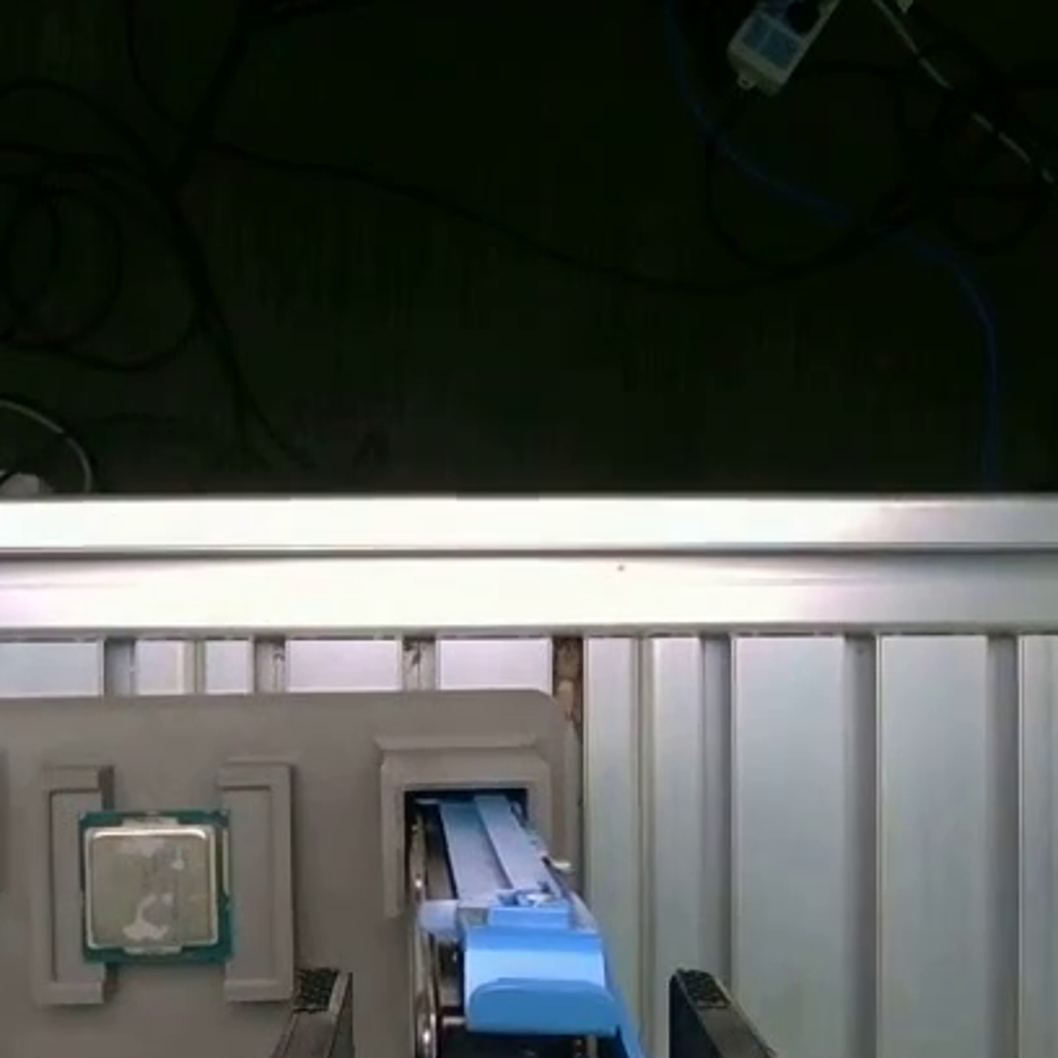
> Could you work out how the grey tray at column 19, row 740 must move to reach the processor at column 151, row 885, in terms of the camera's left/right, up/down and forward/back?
1.5 inches right, 1.4 inches down, 0.4 inches back.
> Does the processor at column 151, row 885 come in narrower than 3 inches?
Yes.
